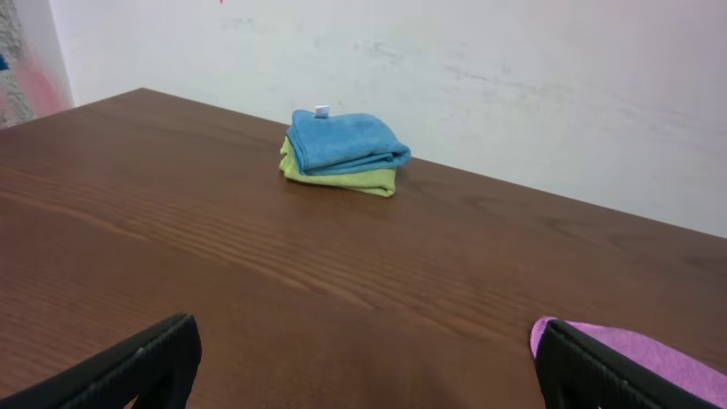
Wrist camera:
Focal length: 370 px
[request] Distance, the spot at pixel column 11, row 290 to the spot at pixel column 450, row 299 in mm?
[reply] 363 mm
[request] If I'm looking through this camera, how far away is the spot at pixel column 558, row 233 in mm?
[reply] 499 mm
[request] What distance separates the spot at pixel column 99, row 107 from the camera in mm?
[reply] 584 mm
